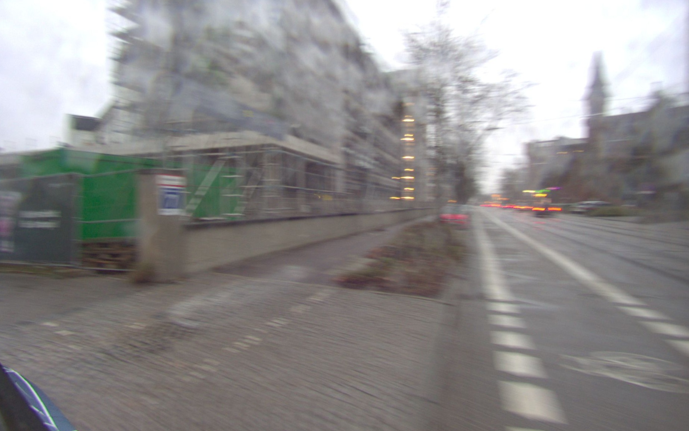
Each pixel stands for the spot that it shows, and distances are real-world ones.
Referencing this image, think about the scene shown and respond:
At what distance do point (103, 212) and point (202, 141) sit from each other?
15.3 meters

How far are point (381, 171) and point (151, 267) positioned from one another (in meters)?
49.9

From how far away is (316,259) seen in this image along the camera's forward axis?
30.9 feet

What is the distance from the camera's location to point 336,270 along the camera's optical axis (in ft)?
26.6

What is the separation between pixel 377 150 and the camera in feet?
192

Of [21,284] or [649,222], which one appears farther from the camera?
[649,222]

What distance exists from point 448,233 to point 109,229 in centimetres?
978

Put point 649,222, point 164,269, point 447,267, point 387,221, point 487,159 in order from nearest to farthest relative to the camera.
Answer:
point 164,269 → point 447,267 → point 387,221 → point 649,222 → point 487,159

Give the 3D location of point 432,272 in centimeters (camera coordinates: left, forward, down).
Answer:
(-185, 790, 116)

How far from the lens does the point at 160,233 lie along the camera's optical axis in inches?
251

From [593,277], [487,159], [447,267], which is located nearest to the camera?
[593,277]

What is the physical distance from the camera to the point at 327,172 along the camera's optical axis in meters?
33.5

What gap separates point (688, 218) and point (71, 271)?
39.0 meters

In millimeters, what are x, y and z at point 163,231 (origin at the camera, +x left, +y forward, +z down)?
(3159, 6442, 279)

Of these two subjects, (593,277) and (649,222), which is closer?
(593,277)

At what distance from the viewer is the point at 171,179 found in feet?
21.6

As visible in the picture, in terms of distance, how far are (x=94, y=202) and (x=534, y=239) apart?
15.3 meters

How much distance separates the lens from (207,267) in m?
7.70

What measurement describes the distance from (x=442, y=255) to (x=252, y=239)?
197 inches

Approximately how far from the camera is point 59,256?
24.1 ft

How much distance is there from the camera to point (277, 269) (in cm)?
799

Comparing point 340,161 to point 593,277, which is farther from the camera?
point 340,161

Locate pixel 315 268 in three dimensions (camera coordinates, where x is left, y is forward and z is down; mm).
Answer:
(644, 8129, 1136)
